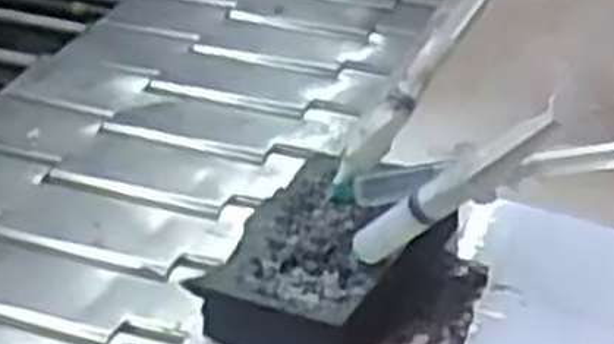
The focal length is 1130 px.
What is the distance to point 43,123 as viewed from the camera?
0.823 meters

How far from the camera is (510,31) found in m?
0.759

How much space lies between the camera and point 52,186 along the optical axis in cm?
75.8

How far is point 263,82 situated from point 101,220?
0.649 ft

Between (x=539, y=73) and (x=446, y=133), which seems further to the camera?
(x=539, y=73)

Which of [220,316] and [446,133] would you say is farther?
[446,133]

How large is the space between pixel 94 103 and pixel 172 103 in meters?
0.057

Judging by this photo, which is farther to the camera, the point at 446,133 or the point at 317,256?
the point at 446,133

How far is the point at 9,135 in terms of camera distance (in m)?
0.814

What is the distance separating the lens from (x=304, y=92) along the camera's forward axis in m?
0.863

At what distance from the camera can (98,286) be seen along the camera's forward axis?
66.8 cm

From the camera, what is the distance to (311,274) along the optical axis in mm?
531

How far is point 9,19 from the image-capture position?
976 millimetres

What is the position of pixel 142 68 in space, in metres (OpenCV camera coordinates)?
(-0.125, -0.080, 0.895)

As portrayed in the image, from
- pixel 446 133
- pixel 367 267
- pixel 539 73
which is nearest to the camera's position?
pixel 367 267

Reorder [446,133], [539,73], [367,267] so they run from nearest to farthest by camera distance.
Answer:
[367,267] < [446,133] < [539,73]

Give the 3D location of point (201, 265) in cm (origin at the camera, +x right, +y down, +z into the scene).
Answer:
(-6.1, 5.5, 68.0)

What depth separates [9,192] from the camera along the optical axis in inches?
29.73

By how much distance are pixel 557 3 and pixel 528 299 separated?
34.5cm

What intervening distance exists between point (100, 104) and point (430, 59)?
34.3cm

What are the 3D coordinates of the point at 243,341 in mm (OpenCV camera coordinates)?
(-28, 78, 528)

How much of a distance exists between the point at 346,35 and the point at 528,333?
446mm

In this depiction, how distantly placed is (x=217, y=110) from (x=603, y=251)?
0.347 metres
